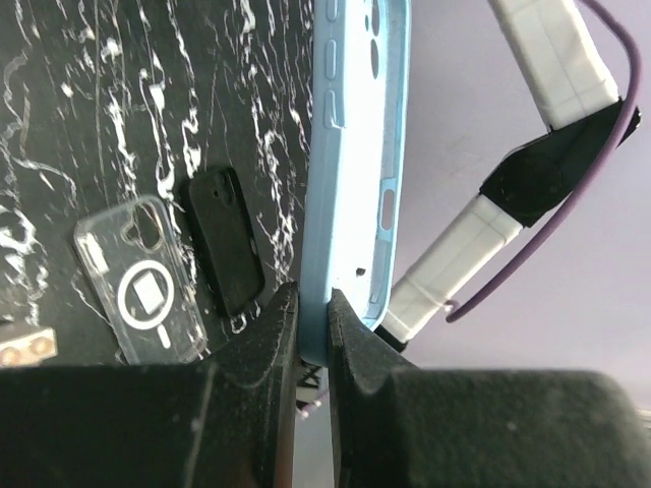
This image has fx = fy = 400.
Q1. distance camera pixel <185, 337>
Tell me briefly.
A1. Roughly 36.2 centimeters.

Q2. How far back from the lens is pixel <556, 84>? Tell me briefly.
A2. 35.0 centimeters from the camera.

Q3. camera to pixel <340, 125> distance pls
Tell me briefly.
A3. Depth: 11.9 centimeters.

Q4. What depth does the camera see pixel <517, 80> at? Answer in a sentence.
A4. It's 59.3 centimeters away.

